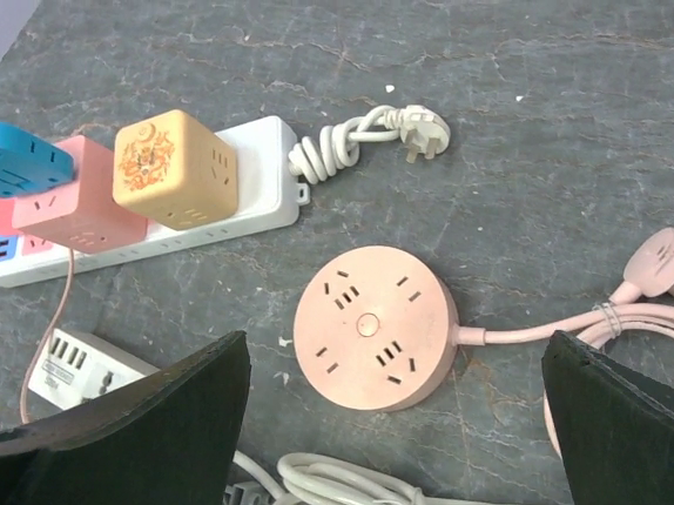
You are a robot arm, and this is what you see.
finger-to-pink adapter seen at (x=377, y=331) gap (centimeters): 15.5
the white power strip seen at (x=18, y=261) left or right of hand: left
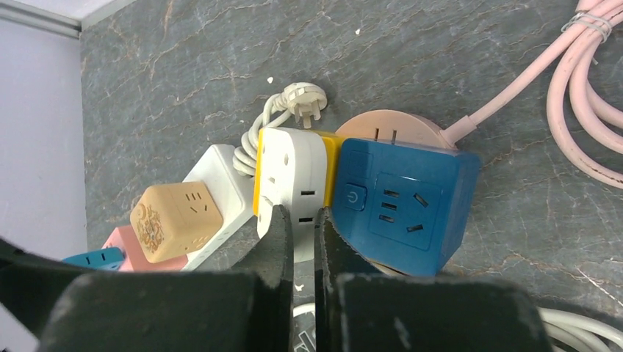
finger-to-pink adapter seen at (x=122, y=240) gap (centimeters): 25.3
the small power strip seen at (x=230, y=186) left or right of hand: left
